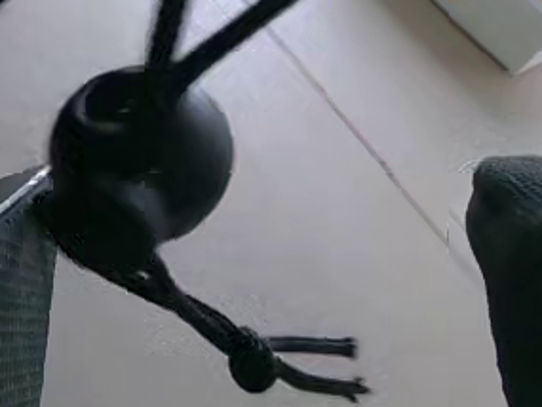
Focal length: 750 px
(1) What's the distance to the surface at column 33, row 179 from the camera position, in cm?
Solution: about 9.0 cm
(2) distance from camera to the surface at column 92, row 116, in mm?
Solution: about 83 mm
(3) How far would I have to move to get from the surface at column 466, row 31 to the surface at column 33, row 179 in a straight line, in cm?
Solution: about 28.2 cm
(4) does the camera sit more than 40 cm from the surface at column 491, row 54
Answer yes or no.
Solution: no
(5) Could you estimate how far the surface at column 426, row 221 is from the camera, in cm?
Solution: about 24.0 cm
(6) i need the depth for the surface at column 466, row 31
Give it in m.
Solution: about 0.337 m
